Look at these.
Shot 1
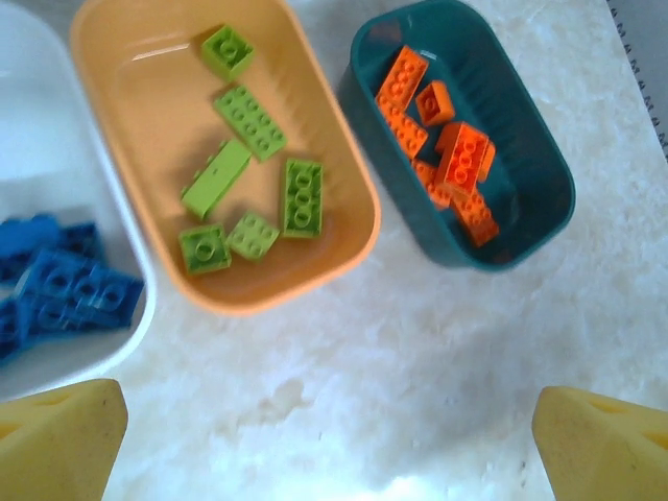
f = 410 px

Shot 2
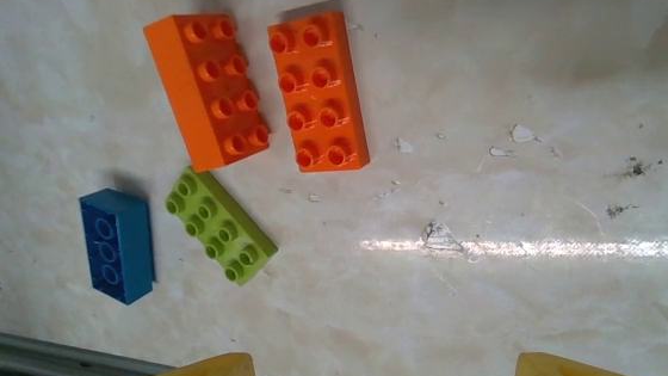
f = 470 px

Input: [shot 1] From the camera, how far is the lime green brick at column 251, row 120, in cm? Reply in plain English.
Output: Approximately 34.9 cm.
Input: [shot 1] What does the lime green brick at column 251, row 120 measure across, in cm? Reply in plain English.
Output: Just about 3.3 cm.
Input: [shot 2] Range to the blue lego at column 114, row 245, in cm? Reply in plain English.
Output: Estimated at 27.4 cm.
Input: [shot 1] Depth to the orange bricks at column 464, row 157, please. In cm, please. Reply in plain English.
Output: Somewhere near 38.3 cm.
